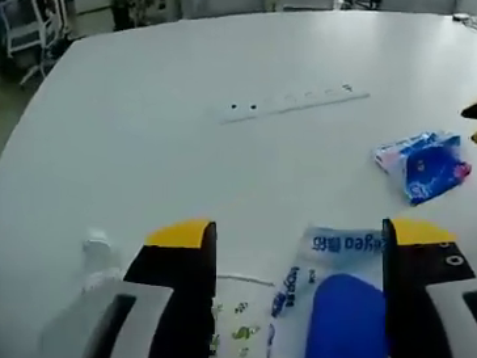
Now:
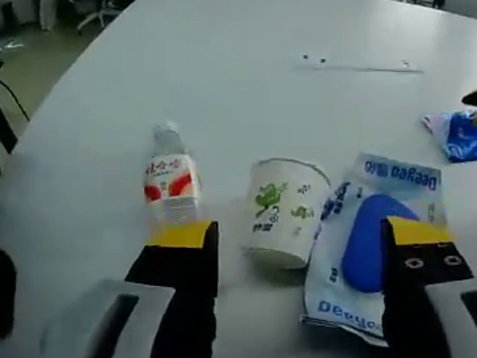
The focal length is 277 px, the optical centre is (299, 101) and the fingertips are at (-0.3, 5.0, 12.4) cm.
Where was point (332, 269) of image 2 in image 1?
out of view
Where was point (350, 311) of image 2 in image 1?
out of view
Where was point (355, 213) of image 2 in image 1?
[311, 302]
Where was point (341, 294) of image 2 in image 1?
out of view
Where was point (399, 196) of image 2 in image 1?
[358, 271]
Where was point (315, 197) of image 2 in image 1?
[256, 310]
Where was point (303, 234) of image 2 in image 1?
[251, 353]
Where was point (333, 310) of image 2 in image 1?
out of view
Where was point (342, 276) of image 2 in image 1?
out of view
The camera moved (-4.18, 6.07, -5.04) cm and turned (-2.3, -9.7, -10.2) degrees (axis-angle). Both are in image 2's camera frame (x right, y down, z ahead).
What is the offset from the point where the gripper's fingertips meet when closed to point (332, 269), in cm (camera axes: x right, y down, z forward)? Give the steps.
Match in image 1: out of view, so can't triangulate
Depth ≈ 18.9 cm
Right of the camera ≈ 2.6 cm
Down from the camera ≈ 13.3 cm
Offset = (right, down, depth) − fingertips = (2.6, 13.3, 18.9) − (-0.3, 5.0, 12.4) = (2.9, 8.3, 6.5) cm
Between the fingers? no
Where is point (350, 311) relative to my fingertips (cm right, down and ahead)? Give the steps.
Match in image 1: out of view, so can't triangulate
Depth ≈ 15.2 cm
Right of the camera ≈ 3.6 cm
Down from the camera ≈ 14.9 cm
Offset = (right, down, depth) − fingertips = (3.6, 14.9, 15.2) − (-0.3, 5.0, 12.4) = (3.9, 9.9, 2.8) cm
Between the fingers? no
